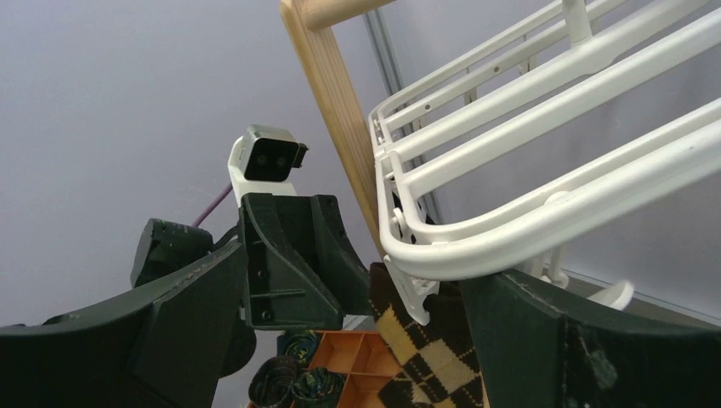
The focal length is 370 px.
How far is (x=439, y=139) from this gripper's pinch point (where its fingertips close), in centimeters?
14.1

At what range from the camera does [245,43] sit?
62.1cm

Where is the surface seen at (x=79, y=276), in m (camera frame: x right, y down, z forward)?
(-0.421, 0.104, 0.553)

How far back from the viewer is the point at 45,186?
51.1 centimetres

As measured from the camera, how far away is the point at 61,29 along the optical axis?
0.491 meters

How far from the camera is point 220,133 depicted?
0.628 m

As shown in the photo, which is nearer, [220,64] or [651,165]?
[651,165]

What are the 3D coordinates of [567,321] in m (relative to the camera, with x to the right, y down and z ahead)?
(0.043, 0.023, 0.074)

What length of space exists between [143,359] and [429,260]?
85 mm

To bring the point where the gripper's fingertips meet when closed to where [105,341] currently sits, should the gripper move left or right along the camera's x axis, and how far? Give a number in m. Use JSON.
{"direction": "left", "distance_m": 0.043}

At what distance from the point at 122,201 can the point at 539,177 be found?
696 millimetres

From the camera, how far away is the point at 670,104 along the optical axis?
0.451 m

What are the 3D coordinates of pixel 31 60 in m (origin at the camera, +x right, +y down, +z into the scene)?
(-0.427, -0.195, 0.480)

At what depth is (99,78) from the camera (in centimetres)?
52.2

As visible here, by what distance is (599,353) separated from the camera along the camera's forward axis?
6.3cm

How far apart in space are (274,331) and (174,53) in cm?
53.9

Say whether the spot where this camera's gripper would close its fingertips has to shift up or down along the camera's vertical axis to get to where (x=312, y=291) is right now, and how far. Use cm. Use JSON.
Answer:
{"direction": "down", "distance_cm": 3.5}

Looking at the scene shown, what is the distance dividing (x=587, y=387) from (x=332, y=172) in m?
0.711

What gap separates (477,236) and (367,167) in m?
0.305

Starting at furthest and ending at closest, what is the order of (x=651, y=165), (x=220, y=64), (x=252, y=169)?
(x=220, y=64), (x=252, y=169), (x=651, y=165)

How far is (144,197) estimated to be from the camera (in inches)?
22.93

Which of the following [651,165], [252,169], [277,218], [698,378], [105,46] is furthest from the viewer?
[105,46]

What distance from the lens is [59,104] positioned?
1.654 feet

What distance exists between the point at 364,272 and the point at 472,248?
0.158m

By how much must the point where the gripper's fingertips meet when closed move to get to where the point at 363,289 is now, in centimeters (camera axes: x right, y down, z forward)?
(0.8, 3.9, 11.0)

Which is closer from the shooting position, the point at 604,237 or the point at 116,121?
the point at 116,121
